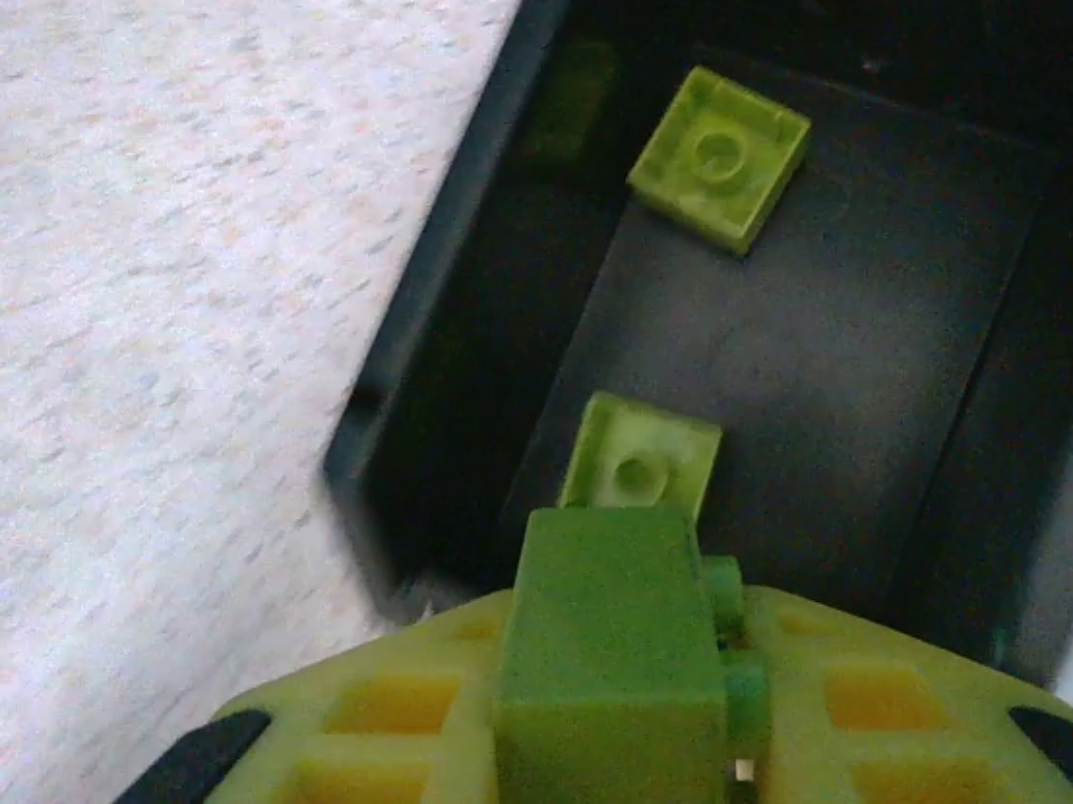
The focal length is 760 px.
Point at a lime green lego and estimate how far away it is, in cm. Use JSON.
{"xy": [597, 618], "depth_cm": 6.9}
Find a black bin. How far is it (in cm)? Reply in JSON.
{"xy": [450, 349], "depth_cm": 14.3}
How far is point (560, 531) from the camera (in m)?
0.082
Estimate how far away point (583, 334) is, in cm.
20.3
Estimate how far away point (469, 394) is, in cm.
15.7
